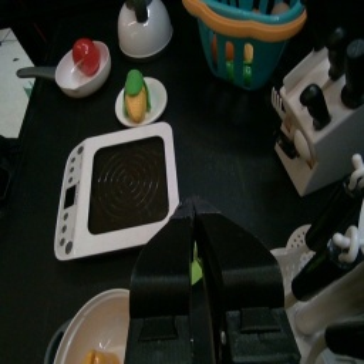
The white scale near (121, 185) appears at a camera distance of 13.2 inches.
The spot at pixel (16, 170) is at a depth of 16.2 inches.
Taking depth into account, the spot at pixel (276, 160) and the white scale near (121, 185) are 9.6 inches apart.
